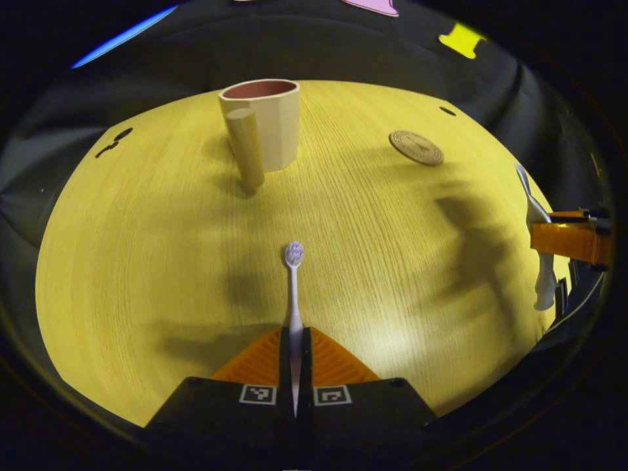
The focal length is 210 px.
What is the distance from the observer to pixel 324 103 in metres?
0.315

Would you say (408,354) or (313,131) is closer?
(408,354)

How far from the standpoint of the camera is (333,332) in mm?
137

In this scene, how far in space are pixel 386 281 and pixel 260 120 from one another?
183mm

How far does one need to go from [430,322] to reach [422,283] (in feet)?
0.133

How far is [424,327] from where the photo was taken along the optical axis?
0.468 feet

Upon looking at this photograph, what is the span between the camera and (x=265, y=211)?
18.3 centimetres

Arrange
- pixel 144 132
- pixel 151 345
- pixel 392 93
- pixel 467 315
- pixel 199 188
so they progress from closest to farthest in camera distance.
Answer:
1. pixel 151 345
2. pixel 467 315
3. pixel 199 188
4. pixel 144 132
5. pixel 392 93

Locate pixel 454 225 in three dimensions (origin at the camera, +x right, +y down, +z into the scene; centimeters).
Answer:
(15.9, -1.4, 19.8)

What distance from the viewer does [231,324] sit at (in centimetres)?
13.2

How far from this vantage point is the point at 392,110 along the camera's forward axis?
336 mm

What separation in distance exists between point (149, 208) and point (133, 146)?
0.208m

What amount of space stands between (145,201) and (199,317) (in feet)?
0.530

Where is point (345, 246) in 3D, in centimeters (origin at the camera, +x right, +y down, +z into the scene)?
(2.6, 1.0, 17.3)

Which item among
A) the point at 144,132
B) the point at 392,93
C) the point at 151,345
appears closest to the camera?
the point at 151,345

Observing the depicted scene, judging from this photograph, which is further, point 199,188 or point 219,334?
point 199,188

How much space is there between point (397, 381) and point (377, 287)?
0.322 feet

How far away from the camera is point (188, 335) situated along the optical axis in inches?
4.78

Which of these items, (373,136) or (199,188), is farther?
(373,136)

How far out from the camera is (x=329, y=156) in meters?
0.231

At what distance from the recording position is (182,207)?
17.8 centimetres

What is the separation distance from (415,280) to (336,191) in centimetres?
12.0

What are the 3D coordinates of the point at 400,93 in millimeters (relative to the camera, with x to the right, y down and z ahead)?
(251, -446, 418)
